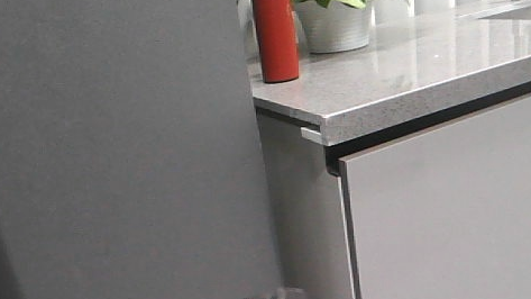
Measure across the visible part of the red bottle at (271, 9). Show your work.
Actual span ≈ 6.8 cm
Edges: (254, 12), (291, 7)
Apparent span = √((291 − 254)² + (12 − 7)²) = 37 px
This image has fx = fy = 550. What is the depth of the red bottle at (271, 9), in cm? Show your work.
Distance from the camera = focal length × actual span / apparent span = 550 × 6.8 / 37 = 101.1 cm
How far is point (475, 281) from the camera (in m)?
1.011
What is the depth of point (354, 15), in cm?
117.9
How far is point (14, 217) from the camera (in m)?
0.573
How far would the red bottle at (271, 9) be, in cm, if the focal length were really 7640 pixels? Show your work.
Distance from the camera = focal length × actual span / apparent span = 7640 × 6.8 / 37 = 1404.1 cm
